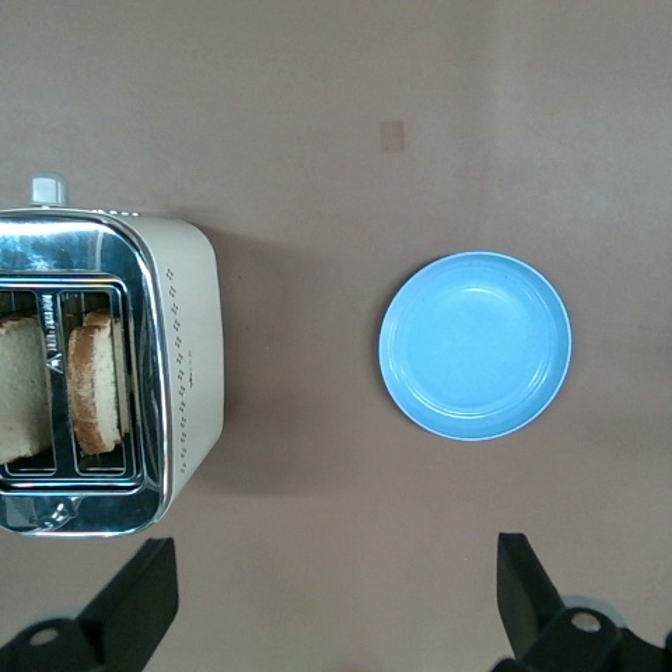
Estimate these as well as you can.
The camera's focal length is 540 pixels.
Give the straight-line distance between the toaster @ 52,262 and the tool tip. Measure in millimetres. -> That's about 322 millimetres.
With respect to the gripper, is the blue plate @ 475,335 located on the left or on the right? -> That's right.
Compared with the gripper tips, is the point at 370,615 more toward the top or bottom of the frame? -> The point at 370,615 is closer to the bottom edge than the gripper tips.
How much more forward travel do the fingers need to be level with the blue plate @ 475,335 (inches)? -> It's 16.1 inches.
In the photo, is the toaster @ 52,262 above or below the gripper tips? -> In the photo, the toaster @ 52,262 is above the gripper tips.
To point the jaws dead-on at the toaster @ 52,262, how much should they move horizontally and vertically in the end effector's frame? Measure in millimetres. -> You'd move 214 millimetres to the left and 99 millimetres up.
